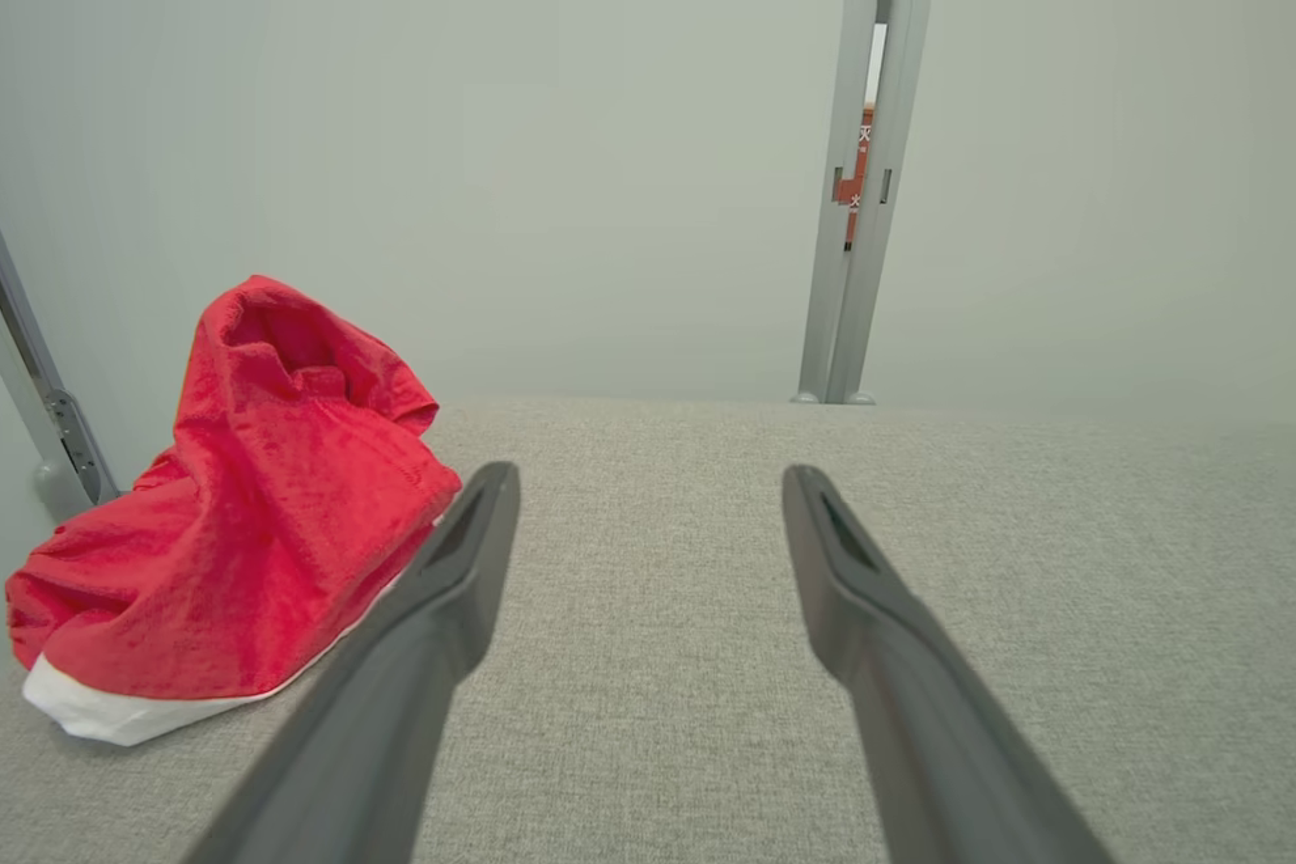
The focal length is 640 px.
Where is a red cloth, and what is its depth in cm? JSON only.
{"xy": [203, 580], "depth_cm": 23.2}
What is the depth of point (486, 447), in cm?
41.5
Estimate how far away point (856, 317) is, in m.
0.755
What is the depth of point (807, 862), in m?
0.193
